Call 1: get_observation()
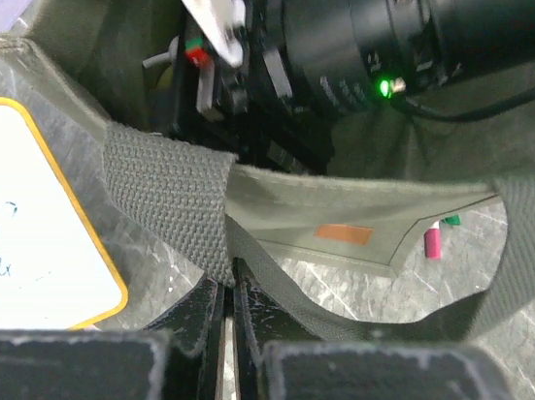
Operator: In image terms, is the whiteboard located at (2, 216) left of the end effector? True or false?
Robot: True.
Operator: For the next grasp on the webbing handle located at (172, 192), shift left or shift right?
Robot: Going by the photo, left.
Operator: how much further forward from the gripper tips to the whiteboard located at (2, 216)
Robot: 12.1 cm more.
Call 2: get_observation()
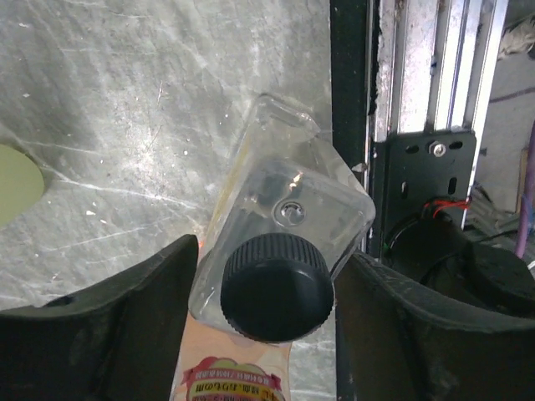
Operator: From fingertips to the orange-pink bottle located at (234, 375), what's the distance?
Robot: My estimate: 6.6 cm.
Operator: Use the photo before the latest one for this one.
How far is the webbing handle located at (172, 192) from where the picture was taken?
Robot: Somewhere near 11.0 cm.
